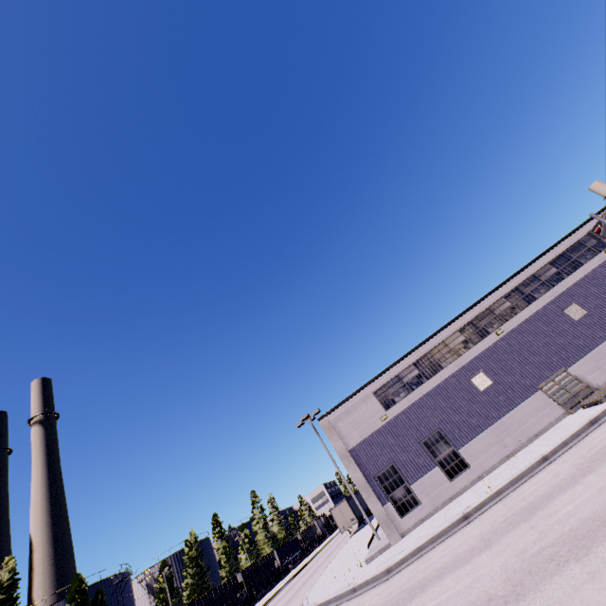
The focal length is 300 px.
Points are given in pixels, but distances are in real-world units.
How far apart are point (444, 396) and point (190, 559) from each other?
58763 mm

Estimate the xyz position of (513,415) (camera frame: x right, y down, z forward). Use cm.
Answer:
(1233, 657, 1773)

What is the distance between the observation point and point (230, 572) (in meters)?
57.5

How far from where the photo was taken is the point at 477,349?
1984cm

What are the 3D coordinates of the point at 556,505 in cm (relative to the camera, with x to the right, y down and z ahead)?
(734, 586, 878)

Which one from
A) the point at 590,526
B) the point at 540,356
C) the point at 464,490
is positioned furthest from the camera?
the point at 540,356

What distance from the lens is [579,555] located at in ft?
19.9

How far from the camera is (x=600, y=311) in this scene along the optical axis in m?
18.6

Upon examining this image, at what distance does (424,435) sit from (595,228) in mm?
17367

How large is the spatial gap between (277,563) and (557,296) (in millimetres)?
60880

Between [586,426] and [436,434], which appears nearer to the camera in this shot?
[586,426]

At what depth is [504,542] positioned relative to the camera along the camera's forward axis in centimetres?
886

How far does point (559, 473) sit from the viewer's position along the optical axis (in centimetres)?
1086

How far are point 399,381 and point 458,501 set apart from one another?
7153mm

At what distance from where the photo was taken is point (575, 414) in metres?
16.1

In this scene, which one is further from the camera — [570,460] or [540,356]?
[540,356]

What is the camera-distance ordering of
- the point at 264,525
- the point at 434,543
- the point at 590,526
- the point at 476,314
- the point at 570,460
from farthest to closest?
the point at 264,525 → the point at 476,314 → the point at 434,543 → the point at 570,460 → the point at 590,526

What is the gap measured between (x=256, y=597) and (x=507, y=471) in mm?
46864

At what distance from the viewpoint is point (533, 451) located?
14945 mm

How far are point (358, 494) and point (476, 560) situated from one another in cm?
4377

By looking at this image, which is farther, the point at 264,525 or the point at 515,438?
the point at 264,525

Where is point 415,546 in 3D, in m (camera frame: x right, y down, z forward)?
(4.97, 10.81, 13.43)

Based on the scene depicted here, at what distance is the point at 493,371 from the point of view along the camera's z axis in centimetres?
1902
